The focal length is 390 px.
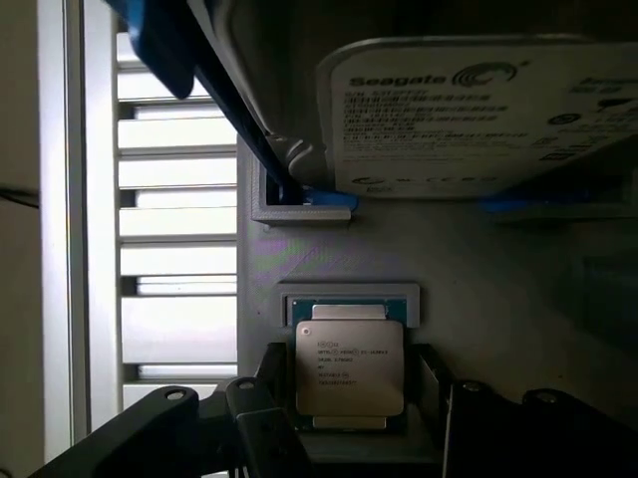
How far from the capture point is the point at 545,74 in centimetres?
5.1

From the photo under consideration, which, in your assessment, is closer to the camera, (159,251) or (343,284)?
(343,284)

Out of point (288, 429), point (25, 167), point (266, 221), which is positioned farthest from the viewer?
point (25, 167)

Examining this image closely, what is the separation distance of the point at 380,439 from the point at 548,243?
104 millimetres

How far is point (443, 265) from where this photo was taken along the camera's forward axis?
0.16 m

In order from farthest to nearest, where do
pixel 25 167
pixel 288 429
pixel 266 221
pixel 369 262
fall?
pixel 25 167, pixel 369 262, pixel 266 221, pixel 288 429

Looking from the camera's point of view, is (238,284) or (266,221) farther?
(238,284)

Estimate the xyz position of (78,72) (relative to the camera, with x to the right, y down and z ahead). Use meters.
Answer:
(-0.111, -0.079, 0.179)

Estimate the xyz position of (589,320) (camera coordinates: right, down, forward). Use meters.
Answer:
(0.109, 0.031, 0.155)

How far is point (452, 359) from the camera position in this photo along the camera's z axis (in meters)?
0.16

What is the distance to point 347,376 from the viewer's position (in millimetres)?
149

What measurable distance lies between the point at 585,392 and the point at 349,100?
0.17 m

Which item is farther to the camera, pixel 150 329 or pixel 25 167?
pixel 25 167

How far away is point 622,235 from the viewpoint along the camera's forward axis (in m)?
0.16

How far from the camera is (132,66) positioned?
17.5 centimetres

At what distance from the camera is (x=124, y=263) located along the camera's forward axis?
17.5 cm

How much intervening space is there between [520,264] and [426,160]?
90 millimetres

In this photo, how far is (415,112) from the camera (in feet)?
0.21

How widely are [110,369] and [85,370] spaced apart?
1.2cm

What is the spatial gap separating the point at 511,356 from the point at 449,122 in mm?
127

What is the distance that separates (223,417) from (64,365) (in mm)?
117

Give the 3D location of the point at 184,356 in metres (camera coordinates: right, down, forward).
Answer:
(-0.059, 0.050, 0.174)

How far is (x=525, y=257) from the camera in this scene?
0.16 metres
